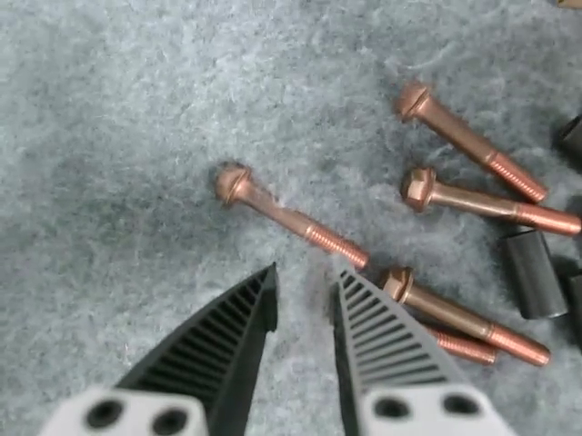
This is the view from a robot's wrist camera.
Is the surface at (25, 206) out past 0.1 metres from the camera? Yes.
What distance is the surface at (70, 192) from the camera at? 0.197 metres.
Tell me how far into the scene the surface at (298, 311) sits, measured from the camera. 0.182 metres.
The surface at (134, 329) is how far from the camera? 0.188 metres.
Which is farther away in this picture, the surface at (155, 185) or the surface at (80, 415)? The surface at (155, 185).
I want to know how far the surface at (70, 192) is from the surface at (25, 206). 0.024 metres.
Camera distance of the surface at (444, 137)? 0.180 metres.
